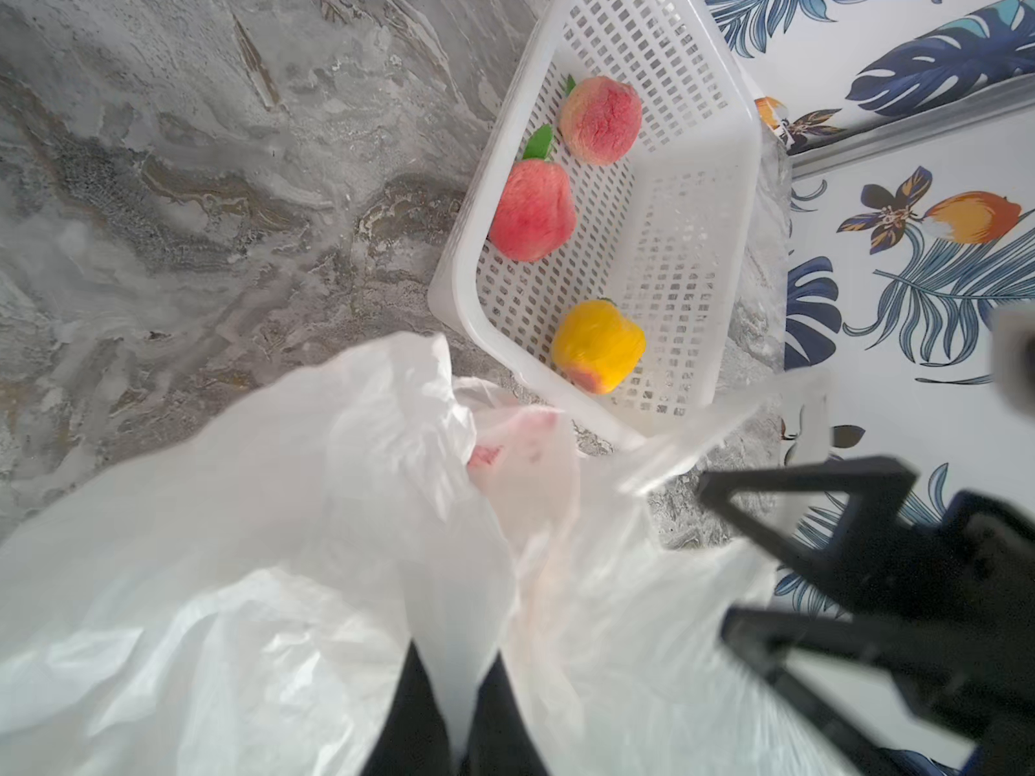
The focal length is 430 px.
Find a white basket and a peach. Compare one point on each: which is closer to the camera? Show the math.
White basket: at (654, 249), depth ≈ 45.7 cm
Peach: at (602, 111), depth ≈ 37.2 cm
Comparison: 37.2 < 45.7
Closer: peach
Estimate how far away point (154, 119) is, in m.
0.23
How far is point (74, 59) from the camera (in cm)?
21.6
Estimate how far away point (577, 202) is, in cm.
42.3
